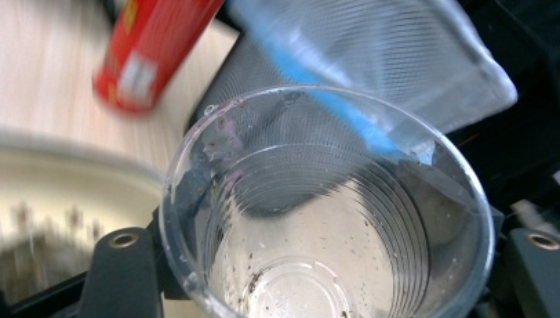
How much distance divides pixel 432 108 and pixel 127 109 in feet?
0.94

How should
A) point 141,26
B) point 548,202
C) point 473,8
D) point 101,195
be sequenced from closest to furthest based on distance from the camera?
point 101,195
point 141,26
point 473,8
point 548,202

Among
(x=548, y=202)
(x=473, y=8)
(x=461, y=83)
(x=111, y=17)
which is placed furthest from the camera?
(x=548, y=202)

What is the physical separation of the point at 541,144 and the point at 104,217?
7.388ft

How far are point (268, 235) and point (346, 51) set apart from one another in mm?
133

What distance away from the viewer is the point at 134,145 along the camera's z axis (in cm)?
30.4

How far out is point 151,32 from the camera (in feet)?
0.83

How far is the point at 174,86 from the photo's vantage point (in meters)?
0.39

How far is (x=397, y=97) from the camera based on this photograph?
208mm

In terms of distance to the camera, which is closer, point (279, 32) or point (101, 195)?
point (101, 195)

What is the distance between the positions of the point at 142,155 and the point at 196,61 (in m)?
0.21

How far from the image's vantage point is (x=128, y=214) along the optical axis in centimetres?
15.4

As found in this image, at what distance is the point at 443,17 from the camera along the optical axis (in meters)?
0.17

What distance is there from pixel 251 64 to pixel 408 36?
0.440 ft

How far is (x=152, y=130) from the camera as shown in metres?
0.33

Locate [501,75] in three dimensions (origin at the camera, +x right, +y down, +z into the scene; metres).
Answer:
(0.148, -0.056, 0.197)

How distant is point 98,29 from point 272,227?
1.131 feet

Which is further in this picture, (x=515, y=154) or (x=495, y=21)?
(x=515, y=154)

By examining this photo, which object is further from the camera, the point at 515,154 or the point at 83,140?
the point at 515,154

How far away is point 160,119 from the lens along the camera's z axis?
34.6cm

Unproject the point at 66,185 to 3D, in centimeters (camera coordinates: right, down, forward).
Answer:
(-10.1, 1.3, 14.2)

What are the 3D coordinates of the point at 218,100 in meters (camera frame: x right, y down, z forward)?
(-0.062, -0.059, 0.305)

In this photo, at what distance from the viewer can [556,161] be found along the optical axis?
64.99 inches
